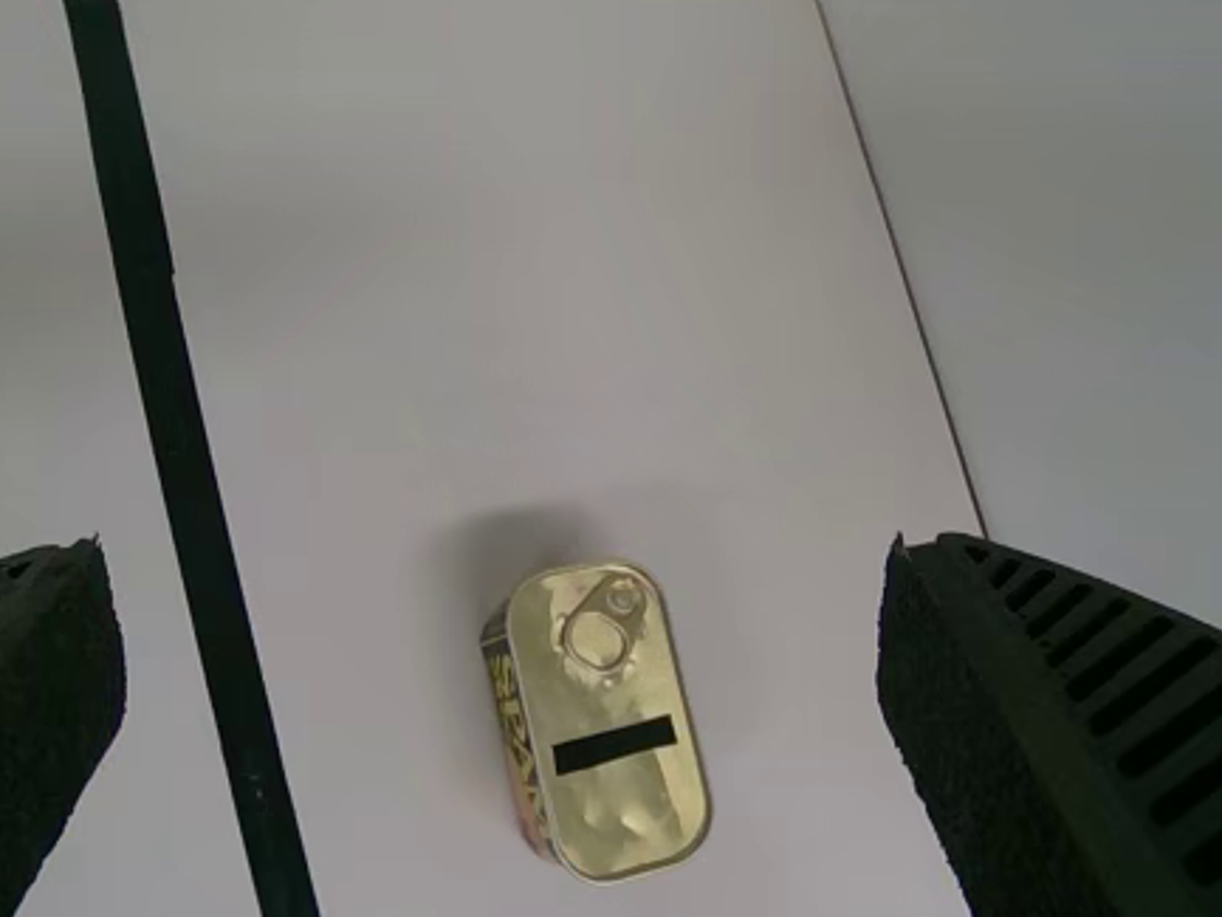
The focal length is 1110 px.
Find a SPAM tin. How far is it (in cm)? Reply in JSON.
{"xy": [627, 811], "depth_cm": 35.5}
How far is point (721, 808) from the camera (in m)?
0.415
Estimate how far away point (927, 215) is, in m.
0.478
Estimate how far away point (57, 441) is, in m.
0.372
